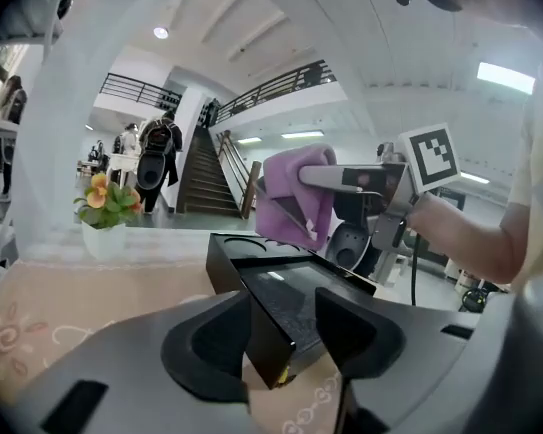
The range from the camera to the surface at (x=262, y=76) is 377.4 cm.
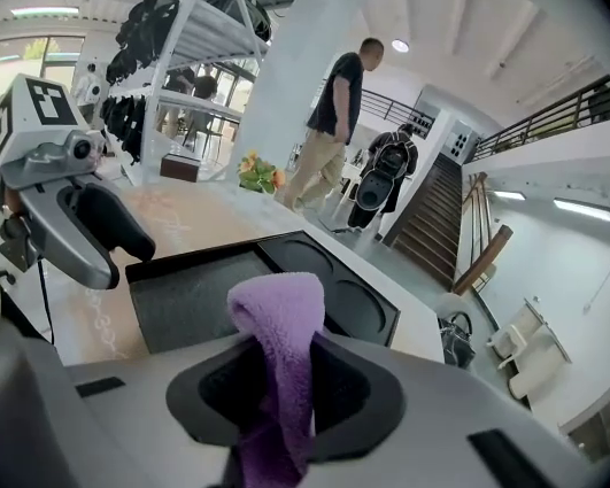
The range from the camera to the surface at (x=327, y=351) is 7.8 cm.
